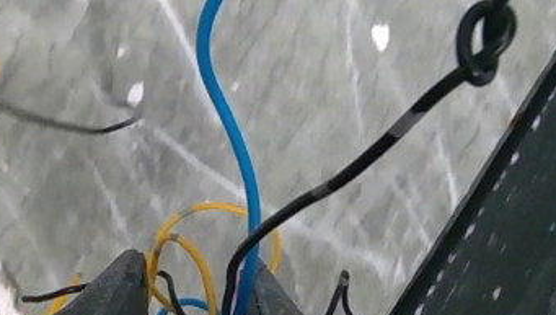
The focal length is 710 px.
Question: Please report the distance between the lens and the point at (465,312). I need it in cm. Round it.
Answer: 30 cm

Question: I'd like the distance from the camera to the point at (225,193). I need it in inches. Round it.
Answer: 10 in

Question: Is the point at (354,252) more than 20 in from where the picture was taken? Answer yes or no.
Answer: no

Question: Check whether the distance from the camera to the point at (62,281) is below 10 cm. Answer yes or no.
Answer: no

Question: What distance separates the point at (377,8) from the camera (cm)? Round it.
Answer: 30 cm

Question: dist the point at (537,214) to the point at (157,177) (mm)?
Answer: 175 mm

